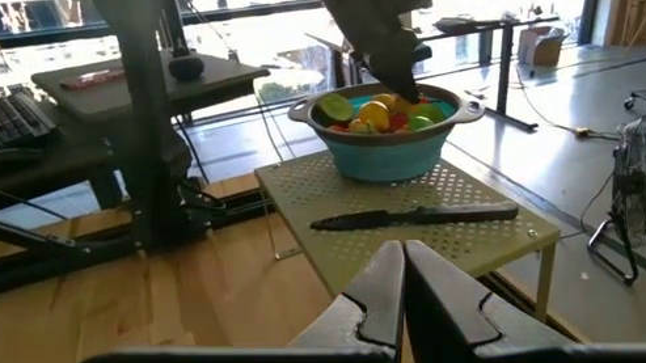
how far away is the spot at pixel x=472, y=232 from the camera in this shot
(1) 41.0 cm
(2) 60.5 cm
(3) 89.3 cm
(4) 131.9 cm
1
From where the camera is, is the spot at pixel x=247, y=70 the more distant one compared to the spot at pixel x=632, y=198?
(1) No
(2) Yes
1
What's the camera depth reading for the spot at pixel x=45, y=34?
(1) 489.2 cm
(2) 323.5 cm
2
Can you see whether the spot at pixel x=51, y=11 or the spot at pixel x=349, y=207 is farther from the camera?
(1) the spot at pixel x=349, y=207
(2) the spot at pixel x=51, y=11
2
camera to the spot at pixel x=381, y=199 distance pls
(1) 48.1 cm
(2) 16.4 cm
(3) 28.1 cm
1
